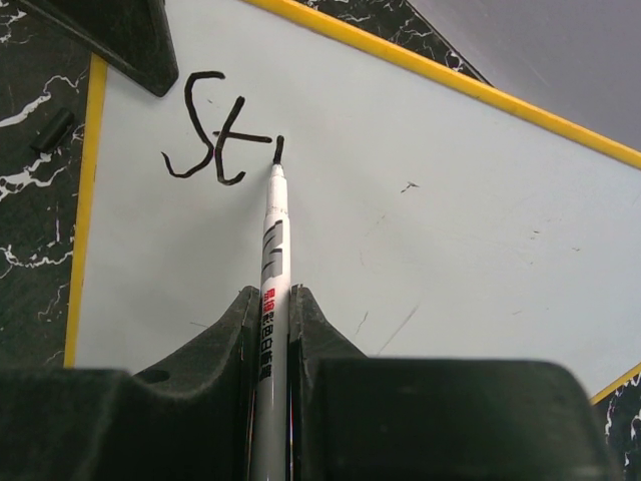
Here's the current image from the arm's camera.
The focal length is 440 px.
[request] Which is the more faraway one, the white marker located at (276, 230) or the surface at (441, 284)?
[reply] surface at (441, 284)
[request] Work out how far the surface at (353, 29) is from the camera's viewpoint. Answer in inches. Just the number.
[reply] 6.2
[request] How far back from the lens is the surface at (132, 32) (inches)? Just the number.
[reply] 5.6
